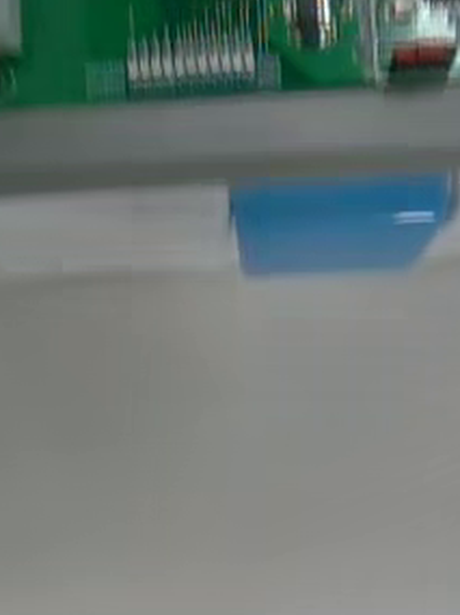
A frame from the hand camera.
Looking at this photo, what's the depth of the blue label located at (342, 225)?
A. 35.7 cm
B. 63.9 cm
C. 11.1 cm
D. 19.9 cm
D. 19.9 cm
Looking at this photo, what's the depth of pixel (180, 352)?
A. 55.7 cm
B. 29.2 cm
B. 29.2 cm
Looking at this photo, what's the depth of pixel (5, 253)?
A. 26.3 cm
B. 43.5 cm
A. 26.3 cm
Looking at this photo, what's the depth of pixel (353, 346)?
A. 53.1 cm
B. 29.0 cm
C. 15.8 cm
B. 29.0 cm
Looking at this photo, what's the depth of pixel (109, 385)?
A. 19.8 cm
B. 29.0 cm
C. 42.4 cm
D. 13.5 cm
B. 29.0 cm
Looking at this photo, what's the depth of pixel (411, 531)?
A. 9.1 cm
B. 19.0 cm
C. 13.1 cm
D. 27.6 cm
D. 27.6 cm
